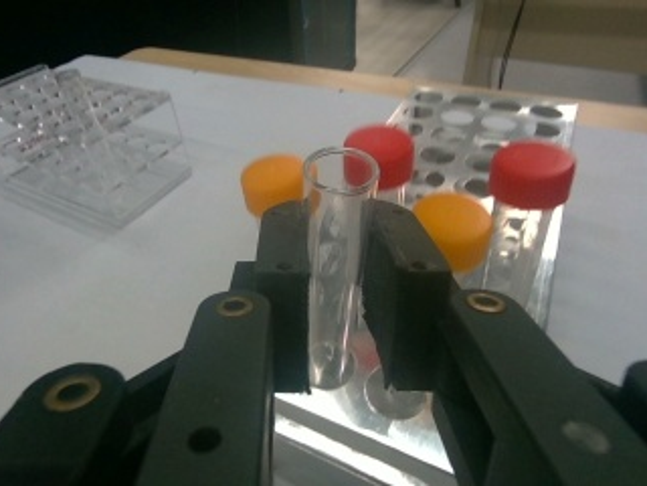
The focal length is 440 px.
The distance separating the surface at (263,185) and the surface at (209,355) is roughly three inches.
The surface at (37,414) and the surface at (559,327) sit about ten inches from each other.
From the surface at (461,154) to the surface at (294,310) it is seven inches.
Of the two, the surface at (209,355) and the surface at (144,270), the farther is the surface at (144,270).
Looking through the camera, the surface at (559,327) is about ten inches away.
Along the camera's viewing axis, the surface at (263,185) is five inches out.
